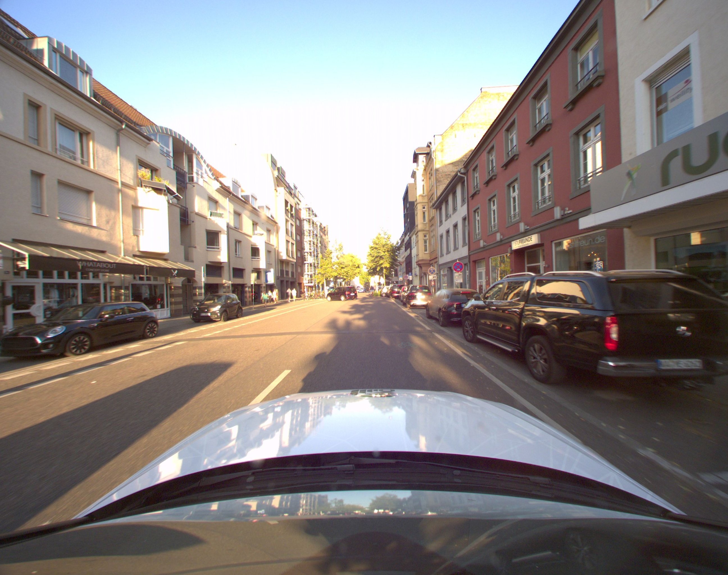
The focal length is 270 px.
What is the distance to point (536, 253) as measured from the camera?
1323 centimetres

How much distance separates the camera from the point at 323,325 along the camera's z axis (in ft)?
35.8

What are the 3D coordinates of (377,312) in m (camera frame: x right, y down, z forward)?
(0.52, 1.55, 16.25)

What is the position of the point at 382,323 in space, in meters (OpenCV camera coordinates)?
(0.57, 1.54, 11.28)

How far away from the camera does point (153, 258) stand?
16.5 metres

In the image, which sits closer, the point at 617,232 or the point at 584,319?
the point at 584,319

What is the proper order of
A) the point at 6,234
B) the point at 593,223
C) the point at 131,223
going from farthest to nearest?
the point at 131,223
the point at 6,234
the point at 593,223

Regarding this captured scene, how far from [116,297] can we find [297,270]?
107 feet

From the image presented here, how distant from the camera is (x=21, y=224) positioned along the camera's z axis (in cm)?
1016

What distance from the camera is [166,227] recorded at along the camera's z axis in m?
16.0

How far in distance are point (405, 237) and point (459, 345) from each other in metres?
49.0

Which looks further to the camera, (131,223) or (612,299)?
(131,223)

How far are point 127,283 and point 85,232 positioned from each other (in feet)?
10.1

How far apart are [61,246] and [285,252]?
87.2 feet

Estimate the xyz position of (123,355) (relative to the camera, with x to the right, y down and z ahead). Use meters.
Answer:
(-6.57, 1.84, 7.29)

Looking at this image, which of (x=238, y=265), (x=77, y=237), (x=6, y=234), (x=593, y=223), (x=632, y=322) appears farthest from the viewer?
(x=238, y=265)

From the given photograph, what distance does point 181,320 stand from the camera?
16.3m

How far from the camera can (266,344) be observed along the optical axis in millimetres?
7449

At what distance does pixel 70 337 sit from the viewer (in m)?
7.60

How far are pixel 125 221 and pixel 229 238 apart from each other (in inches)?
410

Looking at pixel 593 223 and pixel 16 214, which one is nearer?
pixel 593 223

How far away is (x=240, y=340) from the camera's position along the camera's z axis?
8.49m

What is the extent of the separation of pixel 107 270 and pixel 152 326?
4.34 m
